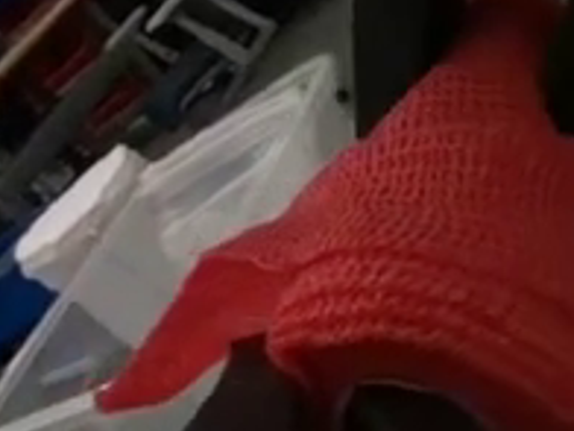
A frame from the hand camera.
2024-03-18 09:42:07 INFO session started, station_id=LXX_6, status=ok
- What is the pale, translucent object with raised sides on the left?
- It looks like a plastic bin or storage tub.
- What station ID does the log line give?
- LXX_6
- Where along the depth axis is the point seen at (478,282), counting from the camera, in metres?
- 0.096 m.
- Guess how far the surface at (396,414) is from the lens. Report lengths in metres.
- The surface at (396,414) sits about 0.087 m away.
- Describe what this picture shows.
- A tilted, blurry close view shows red netting in front of a whitish plastic bin, with dark clutter in the background.
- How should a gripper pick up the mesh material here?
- Pinch a fold of it gently and lift slowly so the mesh doesn't snag or tear.
- Give me the range from the camera to the surface at (282,373). Report lengths in metres.
- About 0.096 m from the camera.
